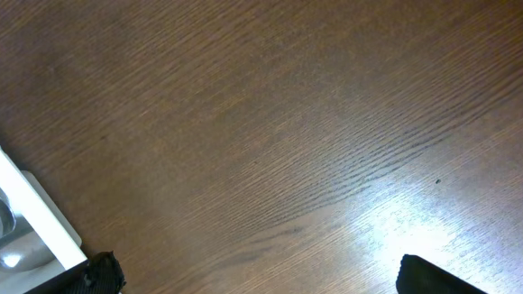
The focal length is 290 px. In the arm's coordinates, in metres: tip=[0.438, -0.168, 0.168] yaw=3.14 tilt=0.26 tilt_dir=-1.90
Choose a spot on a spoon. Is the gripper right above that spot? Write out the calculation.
Spoon: pixel (19, 252)
Going straight down, the gripper lands at: (240, 165)
Gap right in the image ≈ -0.190 m
Gap up in the image ≈ -0.071 m
Image right, in the arm's axes = (cos(yaw), sin(yaw)) = (cos(3.14), sin(3.14)) = (-1.000, 0.002)
Image up, in the arm's axes = (-sin(yaw), cos(yaw)) = (-0.002, -1.000)
Move = gap right * image right + gap up * image up = -0.190 * (-1.000, 0.002) + (-0.071) * (-0.002, -1.000) = (0.190, 0.071) m
Goal = tip + move = (0.438, -0.168) + (0.190, 0.071) = (0.628, -0.097) m
Distance to move = sqrt(0.190^2 + 0.071^2) = 0.203 m
Lined up (within 0.02 m)? 0.203 >= 0.02, so no
